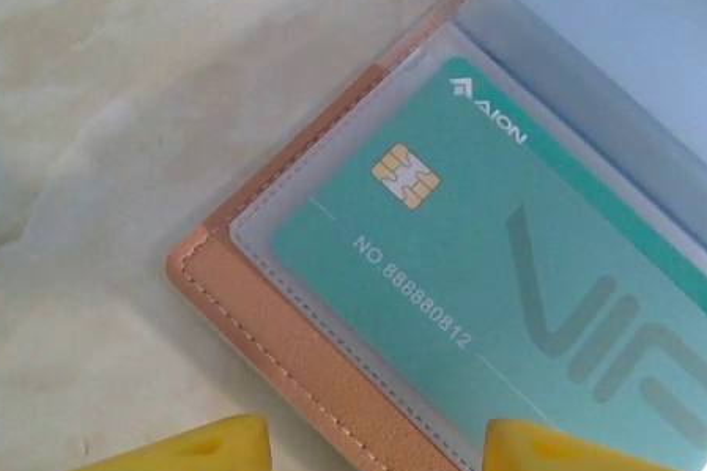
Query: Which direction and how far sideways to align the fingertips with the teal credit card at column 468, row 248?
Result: right 1.7cm
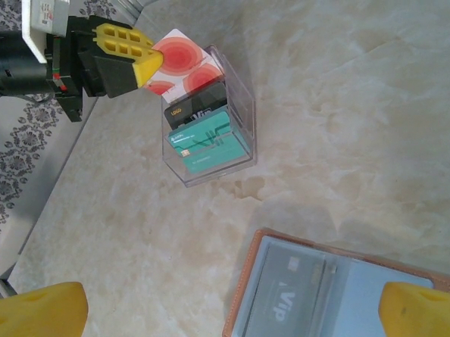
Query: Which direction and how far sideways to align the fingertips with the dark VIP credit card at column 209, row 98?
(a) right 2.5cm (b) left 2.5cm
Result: (b)
